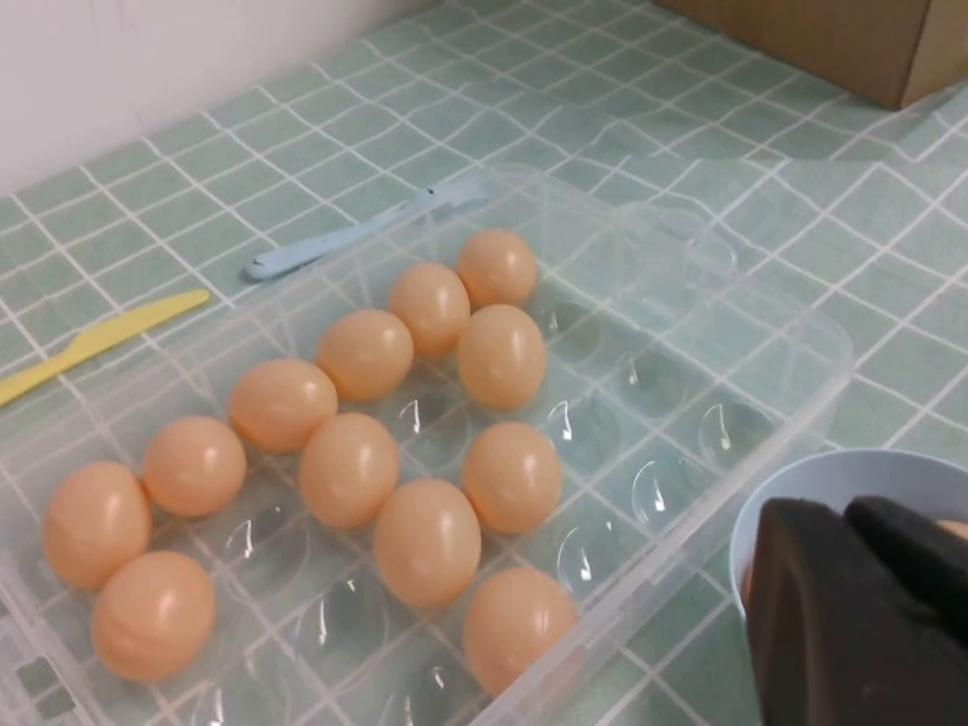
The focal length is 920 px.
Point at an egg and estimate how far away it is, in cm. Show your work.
Pixel: (96, 528)
Endpoints: (62, 482), (125, 562)
Size in the image = sqrt((125 - 62)**2 + (562 - 482)**2) = 102 px
Physical size ~ 4.5 cm
Distance = focal length * physical size / size in the image = 920 * 4.5 / 102 = 40.6 cm
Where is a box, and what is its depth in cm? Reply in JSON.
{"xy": [893, 52], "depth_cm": 59.2}
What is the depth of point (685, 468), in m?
0.41
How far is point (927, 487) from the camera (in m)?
0.35
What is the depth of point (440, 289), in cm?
46.6
